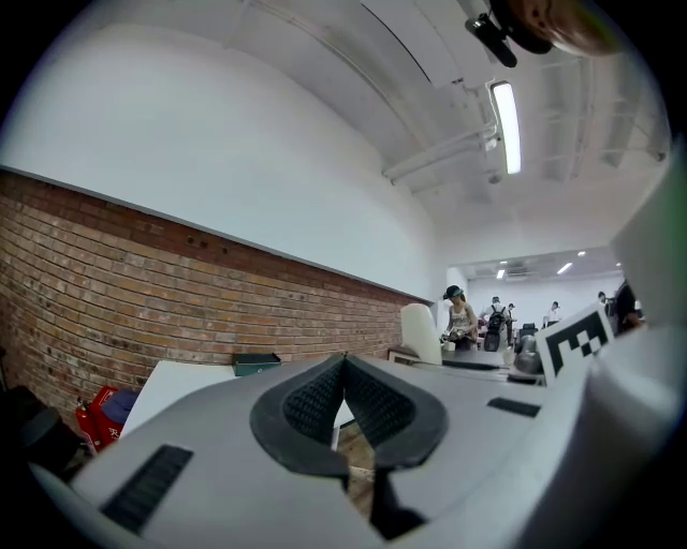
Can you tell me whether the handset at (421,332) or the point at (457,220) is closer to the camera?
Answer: the handset at (421,332)
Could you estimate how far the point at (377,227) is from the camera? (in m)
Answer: about 1.595 m
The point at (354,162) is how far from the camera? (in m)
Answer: about 1.479 m
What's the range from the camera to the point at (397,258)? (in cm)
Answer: about 182.7 cm
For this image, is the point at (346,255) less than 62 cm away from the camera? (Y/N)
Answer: N
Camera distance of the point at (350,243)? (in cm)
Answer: about 129.0 cm
